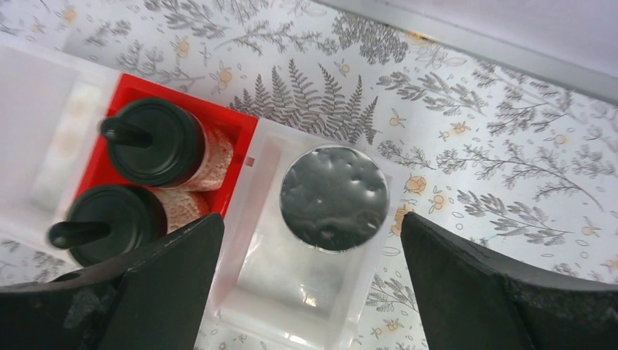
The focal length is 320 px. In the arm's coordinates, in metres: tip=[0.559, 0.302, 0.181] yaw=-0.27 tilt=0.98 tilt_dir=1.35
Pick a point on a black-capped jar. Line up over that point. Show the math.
Black-capped jar: at (170, 152)
Going straight down, the gripper lands at: (312, 216)
Gap right in the picture ≈ -0.099 m
Gap up in the picture ≈ 0.042 m
Picture right, in the arm's axes = (cos(yaw), sin(yaw)) = (cos(-0.27), sin(-0.27)) = (0.964, -0.267)
Picture up, in the arm's axes = (-sin(yaw), cos(yaw)) = (0.267, 0.964)
Move = gap right · picture right + gap up · picture up = -0.099 · (0.964, -0.267) + 0.042 · (0.267, 0.964) = (-0.084, 0.067) m
Goal = tip + move = (0.559, 0.302) + (-0.084, 0.067) = (0.475, 0.369) m
Distance to move = √((-0.084)² + 0.067²) = 0.107 m
Lined up before the move (within 0.02 m)? 0.107 ≥ 0.02, so no
